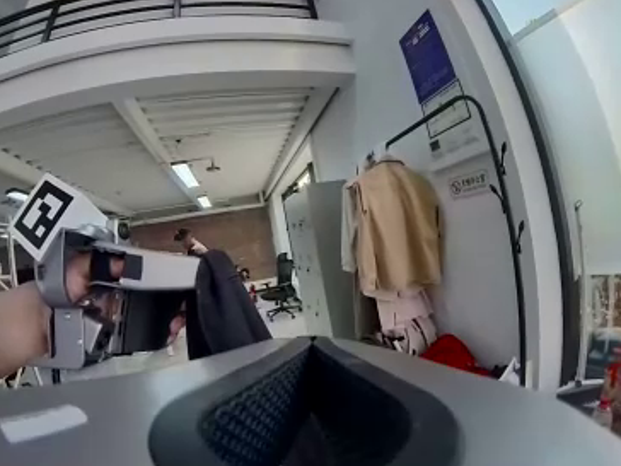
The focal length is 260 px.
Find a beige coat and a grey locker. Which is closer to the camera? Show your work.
Beige coat: pixel (398, 239), depth ~ 135.8 cm
Grey locker: pixel (314, 209), depth ~ 229.8 cm
Depths: 135.8 < 229.8
Answer: beige coat
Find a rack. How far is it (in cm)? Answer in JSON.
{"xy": [497, 154], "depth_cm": 82.9}
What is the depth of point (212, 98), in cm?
245.2
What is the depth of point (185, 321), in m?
0.202
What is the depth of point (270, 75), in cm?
191.0
